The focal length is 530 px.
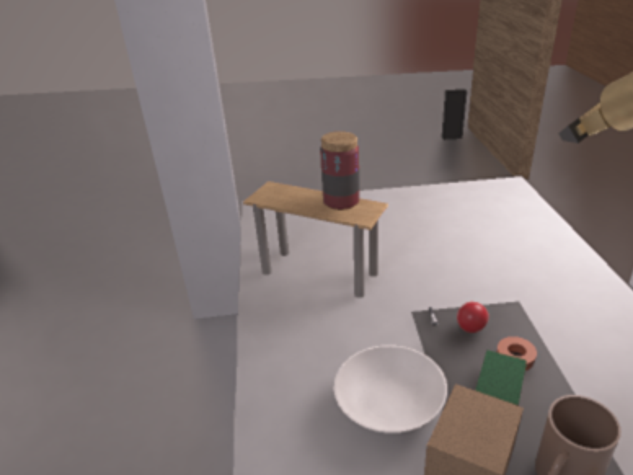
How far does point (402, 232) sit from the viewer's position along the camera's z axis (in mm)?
1244

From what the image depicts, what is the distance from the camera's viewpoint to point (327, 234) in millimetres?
1257

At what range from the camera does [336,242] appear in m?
1.22

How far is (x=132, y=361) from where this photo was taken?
1.97 metres

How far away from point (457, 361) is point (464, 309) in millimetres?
95

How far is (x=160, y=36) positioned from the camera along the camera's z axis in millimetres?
1594

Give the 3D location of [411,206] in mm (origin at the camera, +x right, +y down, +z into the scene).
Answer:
(252, -79, 1350)

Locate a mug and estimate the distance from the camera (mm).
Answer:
(576, 461), 611 mm

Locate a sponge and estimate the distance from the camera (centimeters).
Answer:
(501, 377), 79.2 centimeters

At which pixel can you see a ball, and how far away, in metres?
(472, 317), 0.899 metres

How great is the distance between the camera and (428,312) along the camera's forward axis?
0.99 metres

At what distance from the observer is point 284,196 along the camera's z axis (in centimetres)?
106.1

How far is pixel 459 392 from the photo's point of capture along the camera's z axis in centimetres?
71.0

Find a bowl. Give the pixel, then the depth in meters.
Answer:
(390, 389), 0.832 meters

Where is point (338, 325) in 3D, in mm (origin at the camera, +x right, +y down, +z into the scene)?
(44, 166, 978)
